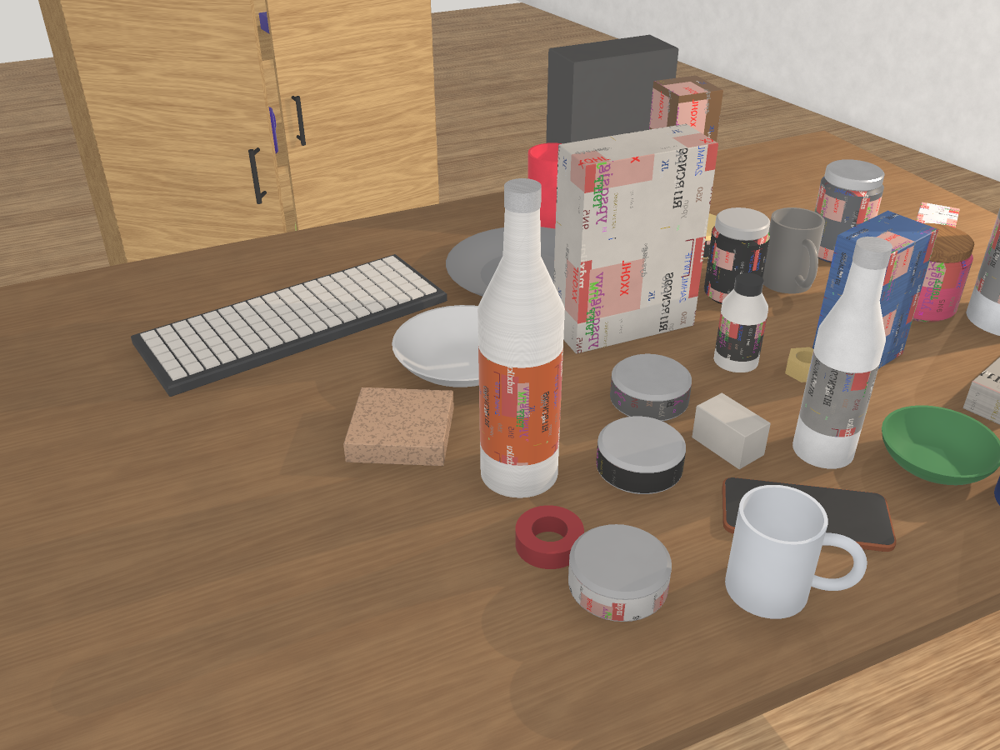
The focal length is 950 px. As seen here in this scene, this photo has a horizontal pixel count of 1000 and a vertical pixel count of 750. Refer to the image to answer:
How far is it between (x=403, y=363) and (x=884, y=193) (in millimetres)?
871

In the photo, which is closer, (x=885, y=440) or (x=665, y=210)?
(x=885, y=440)

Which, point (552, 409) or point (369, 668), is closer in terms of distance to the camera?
point (369, 668)

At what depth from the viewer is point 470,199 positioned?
1453mm

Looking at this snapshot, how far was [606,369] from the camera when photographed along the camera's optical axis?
3.527 ft

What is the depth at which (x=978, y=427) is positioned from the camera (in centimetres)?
94.2

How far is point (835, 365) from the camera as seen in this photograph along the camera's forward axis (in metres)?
0.870

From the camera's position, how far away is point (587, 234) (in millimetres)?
1015

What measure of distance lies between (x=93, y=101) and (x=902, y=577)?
5.756 feet

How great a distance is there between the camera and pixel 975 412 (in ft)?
3.293

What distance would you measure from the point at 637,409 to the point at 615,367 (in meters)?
0.057

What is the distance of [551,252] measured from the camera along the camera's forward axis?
4.254 feet

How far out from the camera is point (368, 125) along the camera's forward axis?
2278 millimetres

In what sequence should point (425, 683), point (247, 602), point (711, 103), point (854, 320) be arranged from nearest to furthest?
point (425, 683)
point (247, 602)
point (854, 320)
point (711, 103)

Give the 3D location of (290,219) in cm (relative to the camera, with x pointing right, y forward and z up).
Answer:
(-56.7, 255.7, 42.0)

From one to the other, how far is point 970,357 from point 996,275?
10.4cm

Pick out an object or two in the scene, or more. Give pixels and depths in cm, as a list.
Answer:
- jar [847, 199]: 122.2 cm
- mug [792, 250]: 118.1 cm

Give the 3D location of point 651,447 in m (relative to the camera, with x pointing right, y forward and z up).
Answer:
(0.145, 0.905, -0.070)
